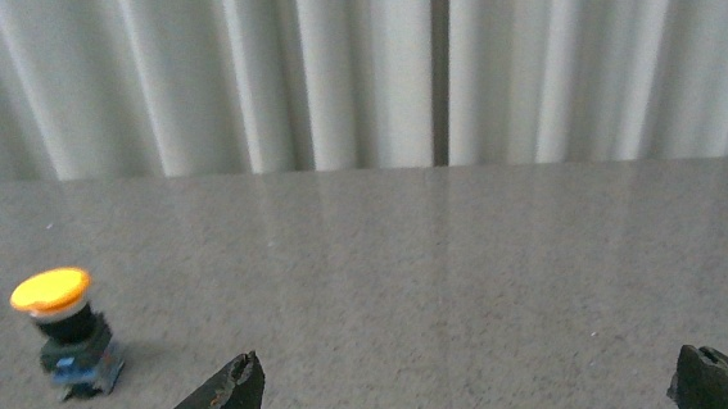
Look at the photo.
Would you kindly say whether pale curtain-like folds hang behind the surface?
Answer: Yes, they do.
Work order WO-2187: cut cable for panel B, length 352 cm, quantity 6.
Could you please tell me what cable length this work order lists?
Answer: The listed cable length is 352 cm.
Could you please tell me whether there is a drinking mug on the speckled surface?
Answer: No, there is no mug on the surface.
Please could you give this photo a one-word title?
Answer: Tabletop
If the end effector travels 7.3 cm straight along where it's pointed, does it stop short of the yellow button located at (64, 328)?
Answer: yes
Is the yellow button located at (64, 328) rightward of where the gripper currently is?
Answer: no
